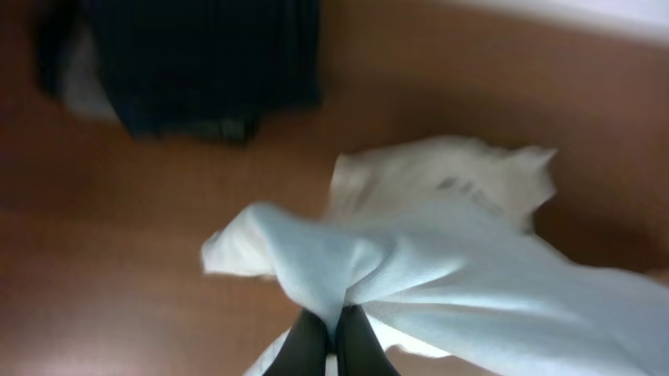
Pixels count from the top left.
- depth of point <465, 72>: 510 millimetres
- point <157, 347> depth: 431 millimetres
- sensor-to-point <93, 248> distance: 437 millimetres
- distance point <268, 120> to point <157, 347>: 331 millimetres
